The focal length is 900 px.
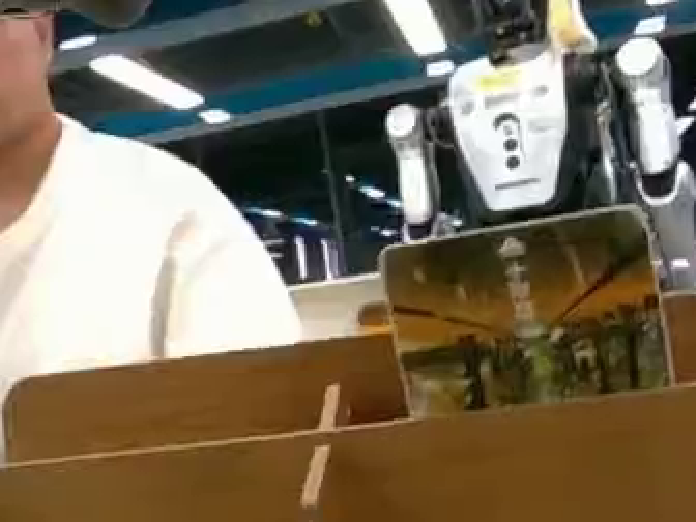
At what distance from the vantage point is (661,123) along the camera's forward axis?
1792mm

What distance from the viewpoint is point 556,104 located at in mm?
1963

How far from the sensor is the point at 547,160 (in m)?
1.97

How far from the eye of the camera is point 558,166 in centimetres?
196.6
